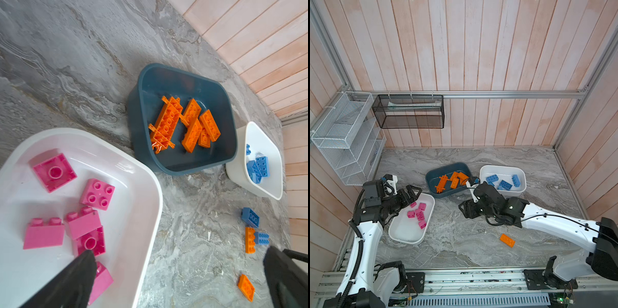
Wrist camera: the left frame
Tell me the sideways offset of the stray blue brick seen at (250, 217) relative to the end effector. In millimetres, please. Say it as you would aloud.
right: two hundred three millimetres

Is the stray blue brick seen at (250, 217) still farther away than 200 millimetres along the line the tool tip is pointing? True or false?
true

